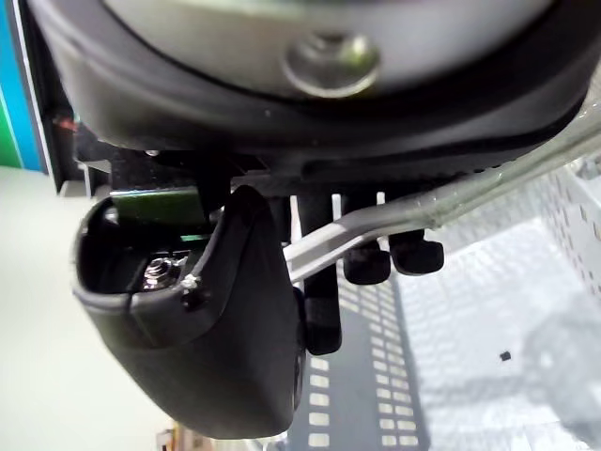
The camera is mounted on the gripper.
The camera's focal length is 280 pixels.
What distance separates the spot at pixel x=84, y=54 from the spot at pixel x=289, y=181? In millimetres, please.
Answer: The Euclidean distance from the spot at pixel x=84, y=54 to the spot at pixel x=289, y=181 measures 44 mm.
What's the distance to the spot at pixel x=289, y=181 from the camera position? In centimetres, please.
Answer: Measured from the camera, the spot at pixel x=289, y=181 is 7.2 cm away.
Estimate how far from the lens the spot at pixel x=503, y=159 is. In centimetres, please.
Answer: In camera coordinates, the spot at pixel x=503, y=159 has a depth of 6.5 cm.
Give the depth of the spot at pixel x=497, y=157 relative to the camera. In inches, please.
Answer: The spot at pixel x=497, y=157 sits 2.5 in from the camera.
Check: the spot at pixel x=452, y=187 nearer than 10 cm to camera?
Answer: Yes.
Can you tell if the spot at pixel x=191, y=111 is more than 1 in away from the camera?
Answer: Yes.
